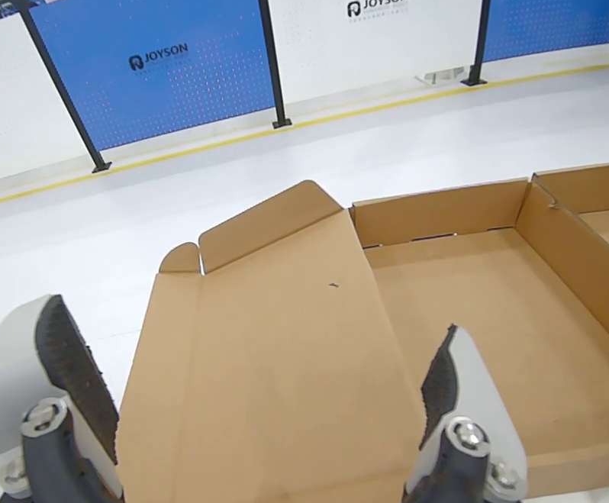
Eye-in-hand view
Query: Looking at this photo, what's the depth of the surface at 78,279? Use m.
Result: 1.748 m.
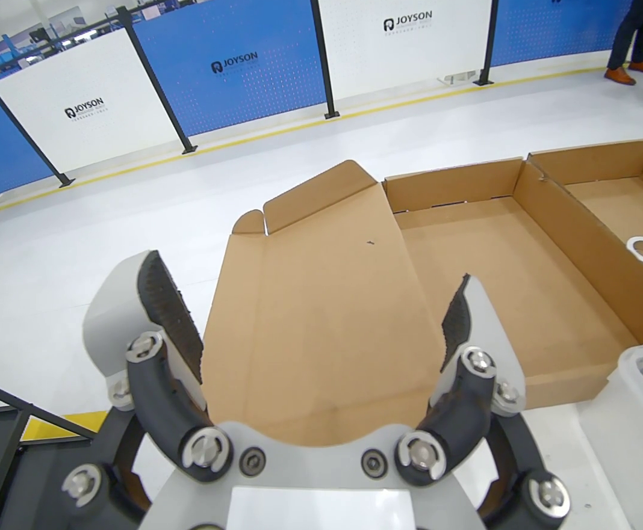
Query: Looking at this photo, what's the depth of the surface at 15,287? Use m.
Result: 1.791 m.
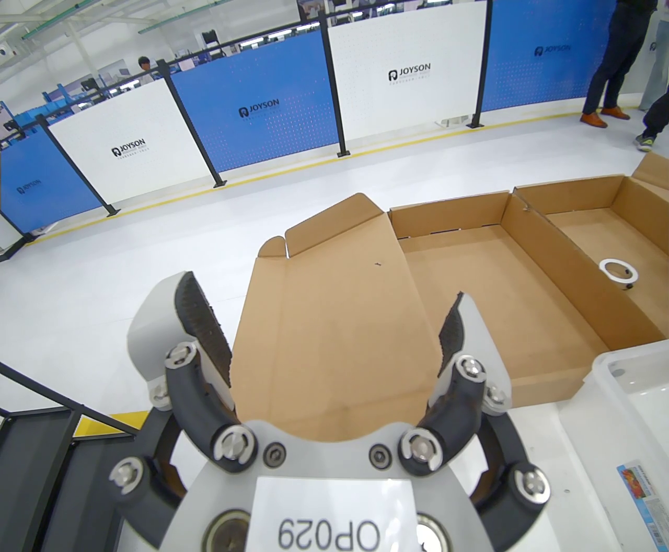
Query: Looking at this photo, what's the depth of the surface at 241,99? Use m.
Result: 2.518 m.
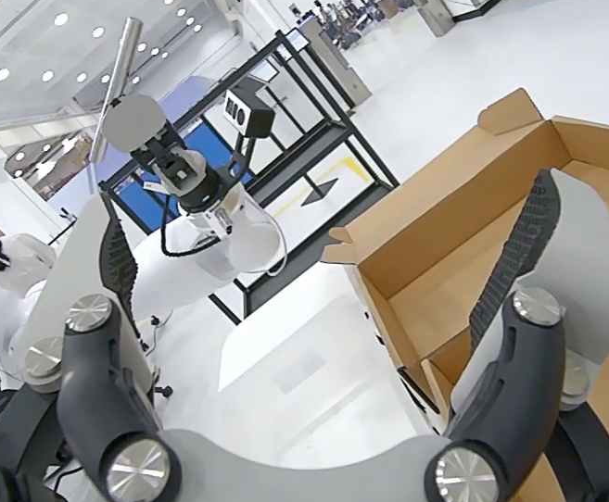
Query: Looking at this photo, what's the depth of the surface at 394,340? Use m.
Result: 0.445 m.
